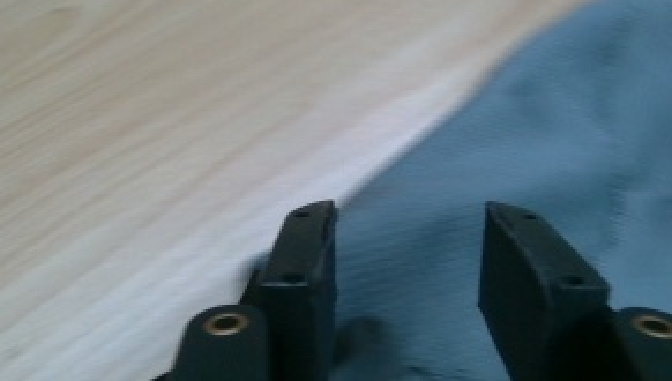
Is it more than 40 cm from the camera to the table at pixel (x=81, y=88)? no
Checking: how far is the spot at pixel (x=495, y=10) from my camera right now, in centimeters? 21.0 cm
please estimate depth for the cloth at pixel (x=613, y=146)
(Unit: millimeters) 176 mm
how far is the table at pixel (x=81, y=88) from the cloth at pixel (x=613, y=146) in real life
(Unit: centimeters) 19.4 cm
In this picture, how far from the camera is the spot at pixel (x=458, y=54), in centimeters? 19.8 cm
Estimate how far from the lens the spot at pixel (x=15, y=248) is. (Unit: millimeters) 160 mm
